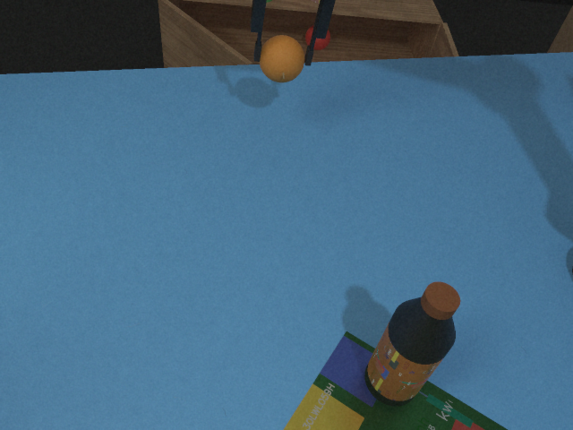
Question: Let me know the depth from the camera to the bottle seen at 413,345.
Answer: About 43.4 centimeters.

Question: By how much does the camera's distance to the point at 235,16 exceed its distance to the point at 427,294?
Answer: About 111.3 centimeters.

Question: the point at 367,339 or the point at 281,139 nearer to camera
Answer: The point at 367,339.

